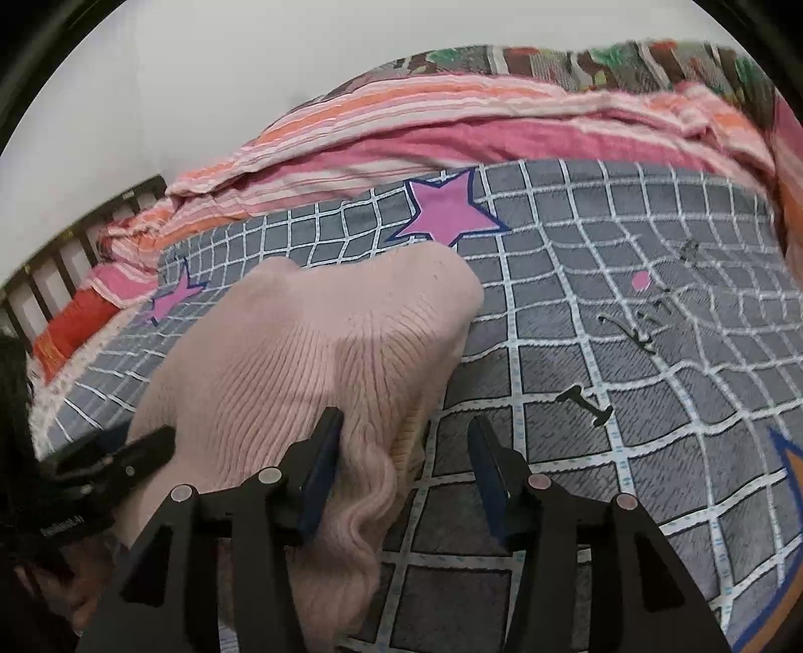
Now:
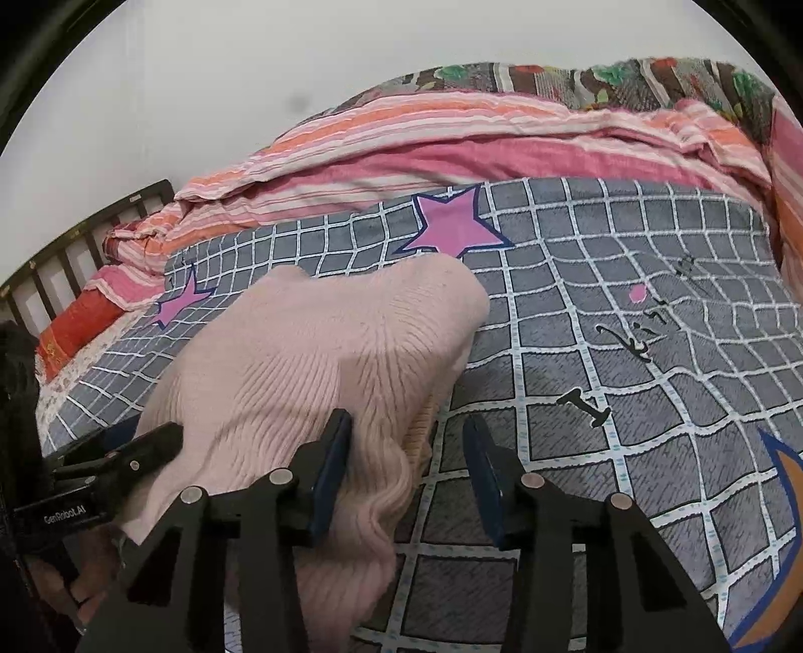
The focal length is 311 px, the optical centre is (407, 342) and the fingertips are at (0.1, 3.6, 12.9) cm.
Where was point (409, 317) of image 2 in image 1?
[401, 308]
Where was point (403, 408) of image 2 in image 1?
[389, 411]
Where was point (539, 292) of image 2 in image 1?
[537, 279]
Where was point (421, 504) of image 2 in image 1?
[412, 511]
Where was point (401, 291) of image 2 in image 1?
[392, 280]
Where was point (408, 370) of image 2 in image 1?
[395, 370]
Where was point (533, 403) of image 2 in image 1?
[530, 401]
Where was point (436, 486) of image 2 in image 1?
[428, 491]
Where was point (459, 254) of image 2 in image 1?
[454, 240]
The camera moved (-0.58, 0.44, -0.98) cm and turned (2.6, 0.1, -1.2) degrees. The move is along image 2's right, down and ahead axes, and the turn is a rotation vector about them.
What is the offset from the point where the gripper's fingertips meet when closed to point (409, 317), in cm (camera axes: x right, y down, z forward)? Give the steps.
Same point in image 1: (401, 308)
Lens distortion: small
With the camera's turn undone = (401, 308) rotated by (-2.6, -0.1, 1.2) degrees = (401, 322)
Disparity in x = 401 - 409 = -8 px, too small to triangulate
Depth by eye: about 14.9 cm
Right of the camera = (x - centre x) * depth / focal length = (409 - 407) * 14.9 / 311 = 0.1 cm
Down from the camera = (y - centre y) * depth / focal length = (317 - 342) * 14.9 / 311 = -1.2 cm
Offset = (right, down, depth) - fingertips = (0.1, -1.2, 14.9) - (0.1, 3.6, 12.9) = (0.0, -4.8, 2.0) cm
Between the fingers? no
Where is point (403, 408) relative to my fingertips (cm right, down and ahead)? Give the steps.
Same point in image 1: (389, 411)
Lens distortion: small
With the camera's turn undone = (389, 411) rotated by (-2.6, -0.1, 1.2) degrees = (387, 426)
Disparity in y = 426 - 408 = 18 px
Pixels from centre = 426 - 342 = 84 px
Depth = (focal length * move down - pixels from centre * move ahead) / disparity = (311 * 0.44 - 84 * (-0.98)) / 18 = (136.84 - (-82.32)) / 18 = 219.16 / 18 = 12.2 cm
Right of the camera = (x - centre x) * depth / focal length = (403 - 407) * 12.2 / 311 = -0.2 cm
Down from the camera = (y - centre y) * depth / focal length = (408 - 342) * 12.2 / 311 = 2.6 cm
Offset = (right, down, depth) - fingertips = (-0.2, 2.6, 12.2) - (0.1, 3.6, 12.9) = (-0.3, -1.0, -0.7) cm
Between the fingers? maybe
